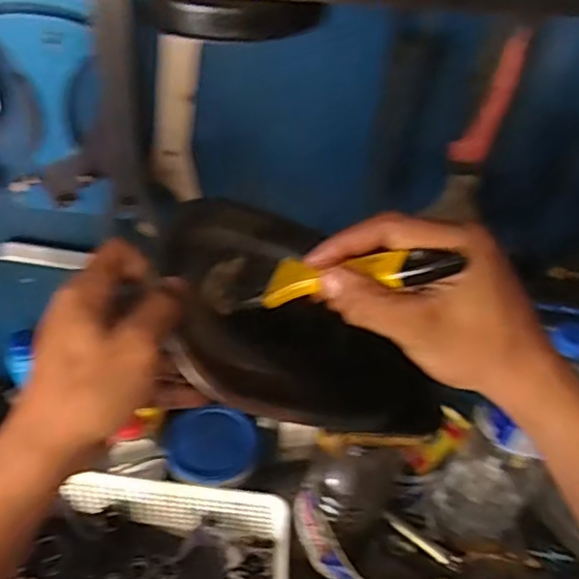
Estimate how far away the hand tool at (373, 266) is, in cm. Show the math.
Edge pixels: (245, 299), (466, 267)
Actual size across the view ≈ 12.9 cm
Apparent size = sqrt((466 - 245)^2 + (299 - 267)^2) = 223 px
Focal length ≈ 640 px
Depth = focal length * actual size / apparent size = 640 * 12.9 / 223 = 37.0 cm
